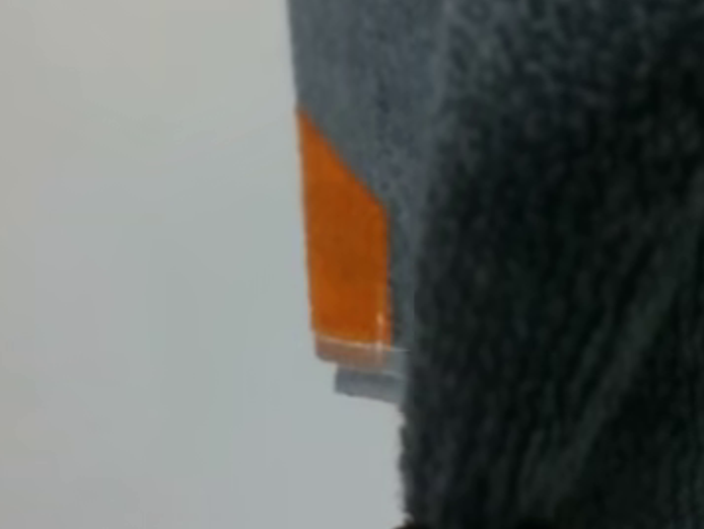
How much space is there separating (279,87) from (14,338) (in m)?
0.10

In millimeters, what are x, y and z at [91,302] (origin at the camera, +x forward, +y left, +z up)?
(264, 56, -8)

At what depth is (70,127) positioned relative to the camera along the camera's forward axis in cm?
25.3

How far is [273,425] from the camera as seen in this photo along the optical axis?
0.799ft

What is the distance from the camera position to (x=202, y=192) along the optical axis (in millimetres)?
237

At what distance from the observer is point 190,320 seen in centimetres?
24.9

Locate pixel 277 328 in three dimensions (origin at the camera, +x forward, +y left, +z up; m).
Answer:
(0.234, 0.015, -0.013)

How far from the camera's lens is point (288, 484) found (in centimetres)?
24.6

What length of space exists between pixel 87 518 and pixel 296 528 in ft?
0.21

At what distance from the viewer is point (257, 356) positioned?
24.0 centimetres

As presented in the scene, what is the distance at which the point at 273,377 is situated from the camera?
0.24 metres

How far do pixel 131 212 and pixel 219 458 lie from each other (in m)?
0.06

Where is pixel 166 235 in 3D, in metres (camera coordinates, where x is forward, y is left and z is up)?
(0.246, 0.037, 0.006)

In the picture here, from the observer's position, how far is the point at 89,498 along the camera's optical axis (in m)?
0.28

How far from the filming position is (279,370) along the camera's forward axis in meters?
0.24
